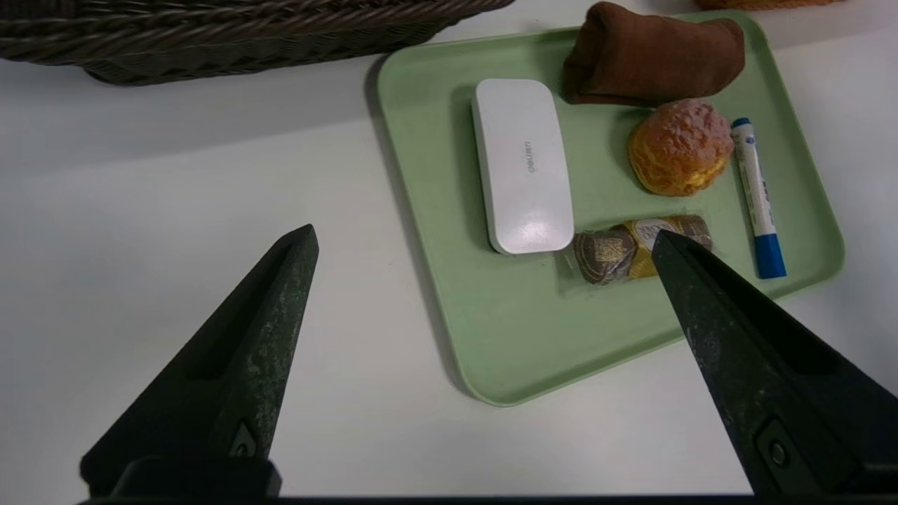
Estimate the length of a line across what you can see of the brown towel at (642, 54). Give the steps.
Actual size: about 13.7 cm
Endpoints: (571, 51), (744, 59)
Size in the image = sqrt((744 - 571)^2 + (59 - 51)^2) = 173 px
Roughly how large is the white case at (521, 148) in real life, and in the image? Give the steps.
Actual size: about 13.0 cm
Endpoints: (512, 79), (535, 251)
Size in the image = sqrt((535 - 512)^2 + (251 - 79)^2) = 174 px
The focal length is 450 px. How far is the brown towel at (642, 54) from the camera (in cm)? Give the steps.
Depth = focal length * actual size / size in the image = 450 * 13.7 / 173 = 35.6 cm
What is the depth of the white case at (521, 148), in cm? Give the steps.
Depth = focal length * actual size / size in the image = 450 * 13.0 / 174 = 33.6 cm
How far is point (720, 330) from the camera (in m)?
0.093
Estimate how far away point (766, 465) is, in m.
0.081
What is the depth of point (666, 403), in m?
0.349
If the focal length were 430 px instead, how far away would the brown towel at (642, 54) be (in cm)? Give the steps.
Depth = focal length * actual size / size in the image = 430 * 13.7 / 173 = 34.1 cm
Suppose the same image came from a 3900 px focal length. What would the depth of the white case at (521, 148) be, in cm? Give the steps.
Depth = focal length * actual size / size in the image = 3900 * 13.0 / 174 = 291.4 cm
